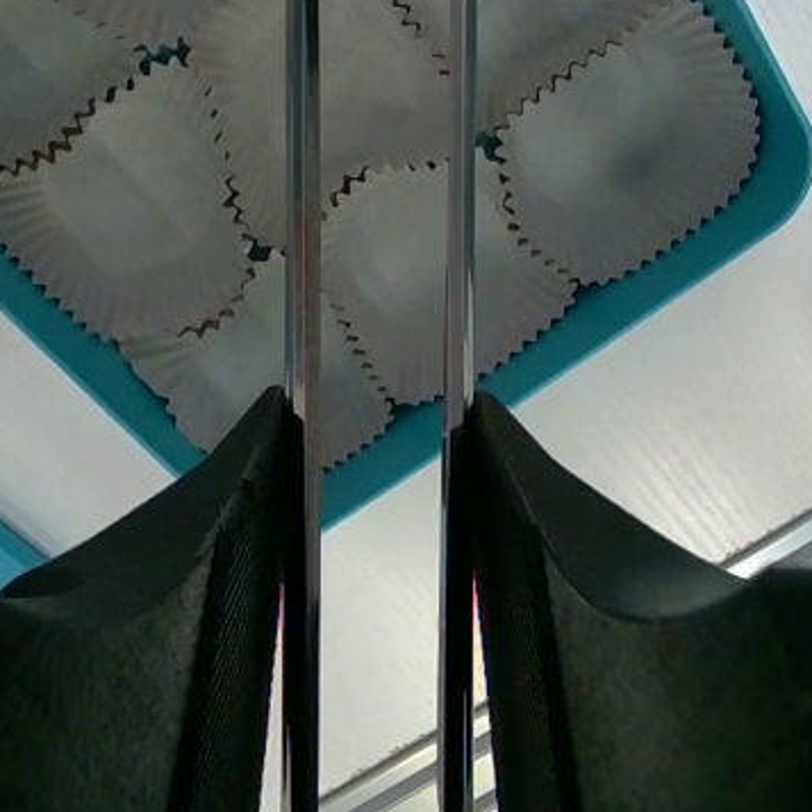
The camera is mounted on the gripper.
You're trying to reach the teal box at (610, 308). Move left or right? Right.
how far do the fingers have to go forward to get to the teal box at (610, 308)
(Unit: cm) Approximately 7.3 cm.
